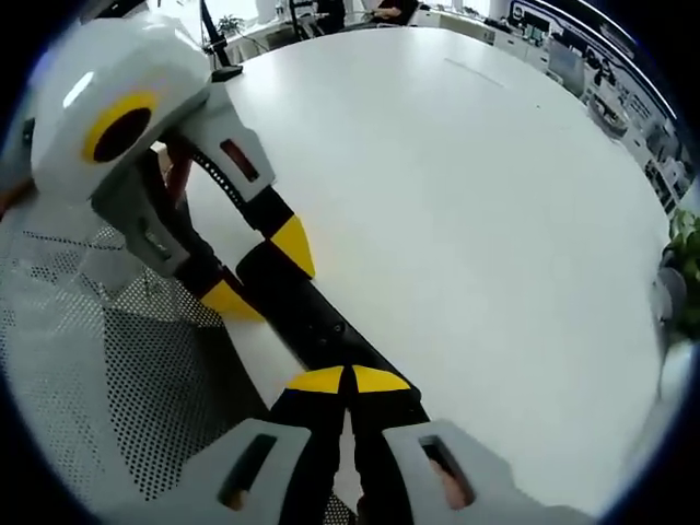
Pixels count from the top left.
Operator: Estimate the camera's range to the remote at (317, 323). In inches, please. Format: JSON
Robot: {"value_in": 5.5}
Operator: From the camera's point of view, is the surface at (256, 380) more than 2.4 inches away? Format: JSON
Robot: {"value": true}
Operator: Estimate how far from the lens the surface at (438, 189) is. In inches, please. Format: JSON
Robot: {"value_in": 7.3}
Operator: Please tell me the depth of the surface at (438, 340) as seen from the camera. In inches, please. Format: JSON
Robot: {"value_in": 5.5}
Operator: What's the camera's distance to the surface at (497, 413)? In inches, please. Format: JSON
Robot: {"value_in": 4.4}
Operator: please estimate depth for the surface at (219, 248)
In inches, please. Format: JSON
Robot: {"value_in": 7.1}
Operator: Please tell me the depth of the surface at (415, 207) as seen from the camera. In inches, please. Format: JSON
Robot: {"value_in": 7.1}
